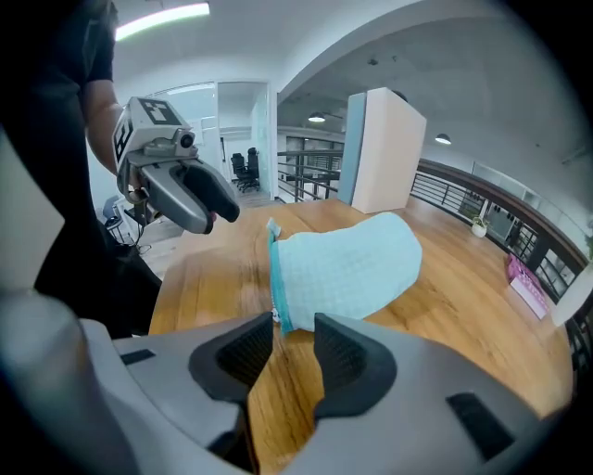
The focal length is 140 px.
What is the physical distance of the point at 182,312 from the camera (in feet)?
0.403

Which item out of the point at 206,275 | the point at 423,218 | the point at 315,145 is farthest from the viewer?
the point at 315,145

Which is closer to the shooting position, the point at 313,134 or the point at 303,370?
the point at 303,370

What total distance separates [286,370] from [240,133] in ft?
18.094

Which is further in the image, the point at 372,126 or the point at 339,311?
the point at 372,126

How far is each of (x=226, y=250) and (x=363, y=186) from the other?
0.358m

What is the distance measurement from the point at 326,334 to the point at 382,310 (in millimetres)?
100

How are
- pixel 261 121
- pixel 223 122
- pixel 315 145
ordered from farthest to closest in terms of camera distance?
1. pixel 315 145
2. pixel 223 122
3. pixel 261 121

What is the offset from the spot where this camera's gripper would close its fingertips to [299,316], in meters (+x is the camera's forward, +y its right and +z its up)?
(0.019, 0.010, -0.018)

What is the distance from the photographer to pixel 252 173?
3.484 meters

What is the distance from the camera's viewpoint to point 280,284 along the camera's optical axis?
0.149 meters

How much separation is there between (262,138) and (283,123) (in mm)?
2271

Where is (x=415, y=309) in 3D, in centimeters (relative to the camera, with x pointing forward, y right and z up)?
(13.1, 14.6, -8.2)

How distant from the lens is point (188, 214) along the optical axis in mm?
106

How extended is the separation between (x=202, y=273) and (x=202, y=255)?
43 millimetres

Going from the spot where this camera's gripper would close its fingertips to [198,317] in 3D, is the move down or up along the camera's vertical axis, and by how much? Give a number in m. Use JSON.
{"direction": "down", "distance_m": 0.027}

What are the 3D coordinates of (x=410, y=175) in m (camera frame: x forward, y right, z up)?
(0.358, 0.376, 0.220)

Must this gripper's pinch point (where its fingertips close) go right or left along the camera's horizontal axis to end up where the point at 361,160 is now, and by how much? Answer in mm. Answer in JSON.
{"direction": "right", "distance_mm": 180}

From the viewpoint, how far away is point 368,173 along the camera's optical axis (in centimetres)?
31.3

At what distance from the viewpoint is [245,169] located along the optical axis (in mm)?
3590

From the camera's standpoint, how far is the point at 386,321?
0.410 feet

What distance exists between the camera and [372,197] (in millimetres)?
338

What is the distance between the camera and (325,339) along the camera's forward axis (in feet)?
0.257

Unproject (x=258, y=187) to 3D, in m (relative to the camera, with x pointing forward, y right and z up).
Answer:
(3.644, -1.054, 1.513)

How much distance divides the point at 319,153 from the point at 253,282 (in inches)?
68.71

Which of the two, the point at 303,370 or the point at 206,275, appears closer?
the point at 303,370

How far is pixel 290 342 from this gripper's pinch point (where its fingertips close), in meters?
0.040
